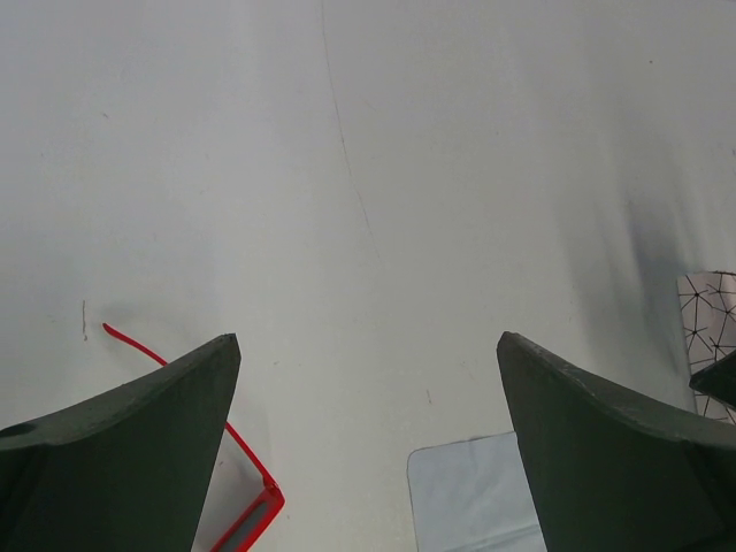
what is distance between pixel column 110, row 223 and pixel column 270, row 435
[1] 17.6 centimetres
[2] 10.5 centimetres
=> [1]
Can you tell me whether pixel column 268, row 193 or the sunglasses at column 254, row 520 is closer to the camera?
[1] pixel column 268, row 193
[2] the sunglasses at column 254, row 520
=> [2]
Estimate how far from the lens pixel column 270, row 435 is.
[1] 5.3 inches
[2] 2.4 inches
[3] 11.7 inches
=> [3]
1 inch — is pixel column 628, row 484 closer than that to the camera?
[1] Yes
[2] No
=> [2]
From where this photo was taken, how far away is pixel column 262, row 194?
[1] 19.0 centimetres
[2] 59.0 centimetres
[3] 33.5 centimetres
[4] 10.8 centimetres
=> [3]
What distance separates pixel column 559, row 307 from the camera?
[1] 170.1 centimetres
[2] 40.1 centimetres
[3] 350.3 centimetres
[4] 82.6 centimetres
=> [2]
